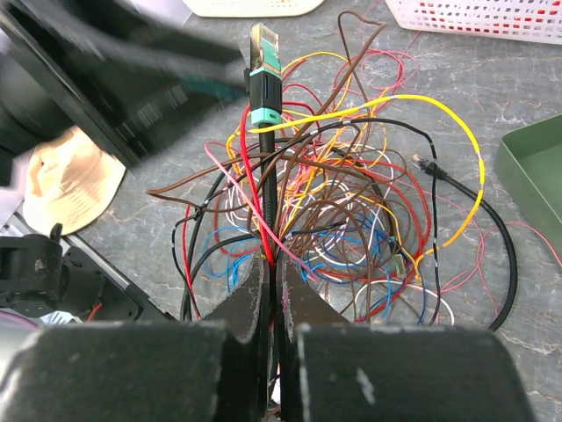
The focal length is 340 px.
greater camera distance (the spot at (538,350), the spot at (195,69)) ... the spot at (538,350)
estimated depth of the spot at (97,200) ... 578 mm
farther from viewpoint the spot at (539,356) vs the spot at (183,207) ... the spot at (183,207)
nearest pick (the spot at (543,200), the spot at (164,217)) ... the spot at (543,200)
